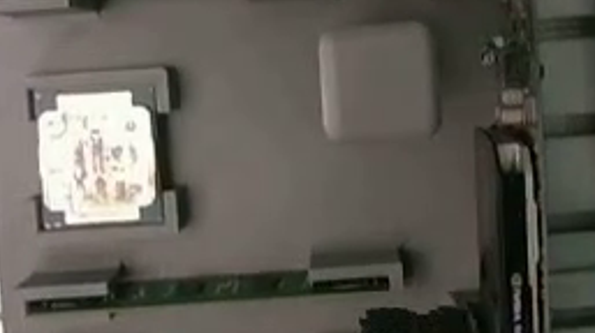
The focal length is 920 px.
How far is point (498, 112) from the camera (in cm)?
31.1
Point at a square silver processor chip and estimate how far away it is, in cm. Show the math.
Position in the image: (96, 142)
Edge pixels: (93, 94), (102, 223)
Size in pixels = sqrt((102 - 93)^2 + (223 - 94)^2) = 129 px
Physical size: about 5.0 cm
Depth = focal length * physical size / size in pixels = 920 * 5.0 / 129 = 35.7 cm
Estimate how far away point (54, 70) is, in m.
0.357
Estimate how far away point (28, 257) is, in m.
0.360
